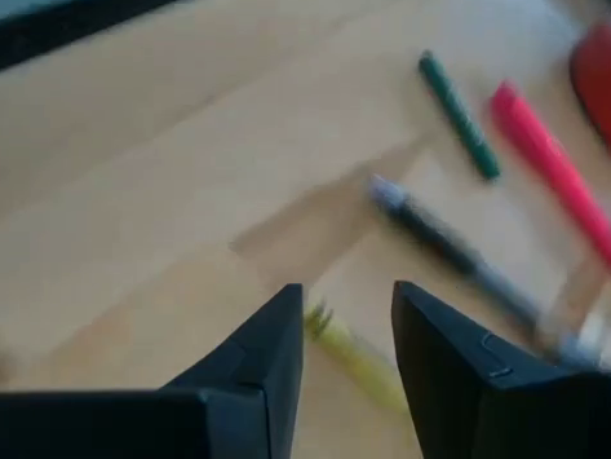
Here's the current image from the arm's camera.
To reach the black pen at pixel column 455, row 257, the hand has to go right.
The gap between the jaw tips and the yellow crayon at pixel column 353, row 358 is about 39 mm.
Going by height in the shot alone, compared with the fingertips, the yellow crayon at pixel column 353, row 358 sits lower.
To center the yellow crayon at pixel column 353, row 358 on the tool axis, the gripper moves 5 mm right and 33 mm down.
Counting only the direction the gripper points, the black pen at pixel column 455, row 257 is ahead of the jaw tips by 55 mm.
